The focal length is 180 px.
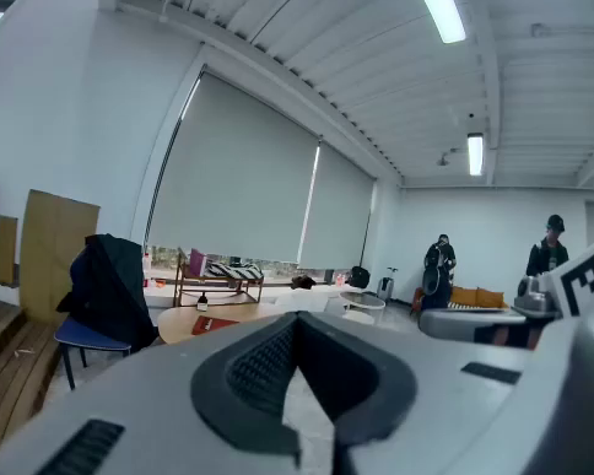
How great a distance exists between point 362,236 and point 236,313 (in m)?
2.866

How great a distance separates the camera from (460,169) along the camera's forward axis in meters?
2.799

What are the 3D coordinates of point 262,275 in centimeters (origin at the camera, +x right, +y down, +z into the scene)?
(-29.9, 33.0, 156.7)

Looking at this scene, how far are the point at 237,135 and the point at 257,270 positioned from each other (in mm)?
1388

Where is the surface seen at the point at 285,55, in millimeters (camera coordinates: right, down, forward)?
(-114, -1950, 1461)

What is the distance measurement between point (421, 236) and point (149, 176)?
4623mm

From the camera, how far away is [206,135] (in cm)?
151.9

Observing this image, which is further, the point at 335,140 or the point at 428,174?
the point at 428,174

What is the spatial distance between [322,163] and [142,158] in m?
2.188

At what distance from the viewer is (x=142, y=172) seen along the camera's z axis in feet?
3.581

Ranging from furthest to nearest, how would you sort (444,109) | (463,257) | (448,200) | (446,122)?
(448,200), (463,257), (446,122), (444,109)

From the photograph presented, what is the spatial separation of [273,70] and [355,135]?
60.65 inches

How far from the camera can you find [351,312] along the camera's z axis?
2.144 meters

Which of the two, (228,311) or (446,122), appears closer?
(228,311)

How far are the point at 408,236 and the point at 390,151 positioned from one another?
76.28 inches

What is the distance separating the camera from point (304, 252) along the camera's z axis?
2526 millimetres

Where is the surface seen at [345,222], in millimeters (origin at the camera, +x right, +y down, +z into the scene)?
(818, -243, 3062)

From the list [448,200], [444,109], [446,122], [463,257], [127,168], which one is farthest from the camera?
[448,200]

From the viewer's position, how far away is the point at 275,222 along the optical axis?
7.116 feet

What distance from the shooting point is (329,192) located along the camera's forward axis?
2716 mm

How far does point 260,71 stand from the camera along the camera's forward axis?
4.913ft

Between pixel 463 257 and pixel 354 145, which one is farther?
pixel 463 257

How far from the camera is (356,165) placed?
10.245ft
